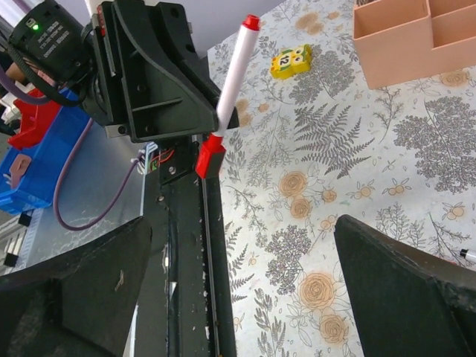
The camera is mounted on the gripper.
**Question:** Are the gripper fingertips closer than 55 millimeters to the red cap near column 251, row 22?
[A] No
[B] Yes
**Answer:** [A]

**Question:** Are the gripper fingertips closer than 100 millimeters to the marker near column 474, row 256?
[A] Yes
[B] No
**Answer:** [B]

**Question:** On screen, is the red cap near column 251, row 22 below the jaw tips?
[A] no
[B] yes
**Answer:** [A]

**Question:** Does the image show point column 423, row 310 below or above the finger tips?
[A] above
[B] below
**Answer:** [B]

